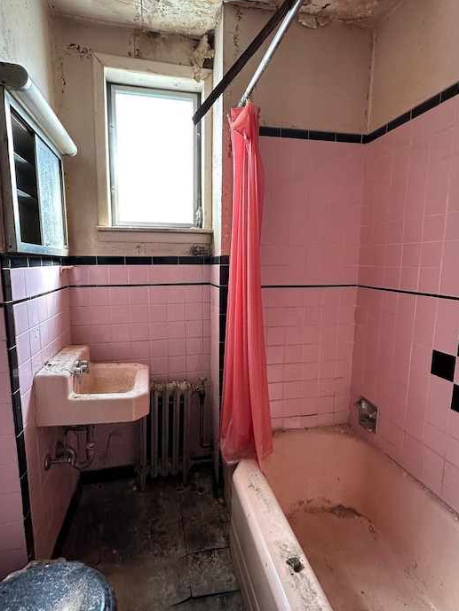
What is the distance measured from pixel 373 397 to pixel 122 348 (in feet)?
4.66

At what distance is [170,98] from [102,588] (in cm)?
229

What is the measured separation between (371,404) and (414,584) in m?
0.73

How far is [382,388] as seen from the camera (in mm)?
1631

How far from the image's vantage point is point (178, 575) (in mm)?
1341

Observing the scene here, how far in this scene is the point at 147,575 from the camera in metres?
1.33

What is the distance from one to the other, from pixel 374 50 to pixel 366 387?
177cm

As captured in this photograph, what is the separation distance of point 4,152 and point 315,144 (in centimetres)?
139

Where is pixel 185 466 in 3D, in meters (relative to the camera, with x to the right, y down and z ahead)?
(-0.27, 0.96, 1.83)

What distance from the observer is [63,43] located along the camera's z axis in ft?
5.21

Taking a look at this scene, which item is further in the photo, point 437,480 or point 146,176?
point 146,176

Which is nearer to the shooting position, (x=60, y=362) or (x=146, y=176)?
(x=60, y=362)

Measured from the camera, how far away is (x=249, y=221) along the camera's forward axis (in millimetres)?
1379

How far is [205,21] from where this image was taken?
5.32 feet

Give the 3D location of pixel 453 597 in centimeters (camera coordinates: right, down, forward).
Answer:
(81, 107, 116)

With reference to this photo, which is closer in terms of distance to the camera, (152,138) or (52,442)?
(52,442)

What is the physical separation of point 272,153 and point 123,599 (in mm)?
2092

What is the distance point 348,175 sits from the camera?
172cm

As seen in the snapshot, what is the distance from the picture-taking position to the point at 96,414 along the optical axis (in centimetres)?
133

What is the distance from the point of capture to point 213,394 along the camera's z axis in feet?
6.08

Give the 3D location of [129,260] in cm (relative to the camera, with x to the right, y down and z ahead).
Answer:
(-57, -25, 175)
